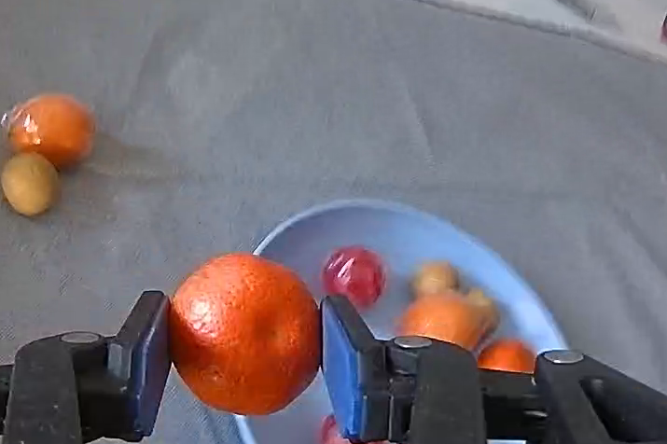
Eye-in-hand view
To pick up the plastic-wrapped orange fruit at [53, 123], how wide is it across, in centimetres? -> 4.2 centimetres
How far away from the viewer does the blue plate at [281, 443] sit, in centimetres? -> 27.3 centimetres
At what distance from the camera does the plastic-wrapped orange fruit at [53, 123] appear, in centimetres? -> 31.4 centimetres
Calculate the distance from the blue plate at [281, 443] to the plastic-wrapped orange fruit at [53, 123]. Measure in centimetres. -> 17.6 centimetres
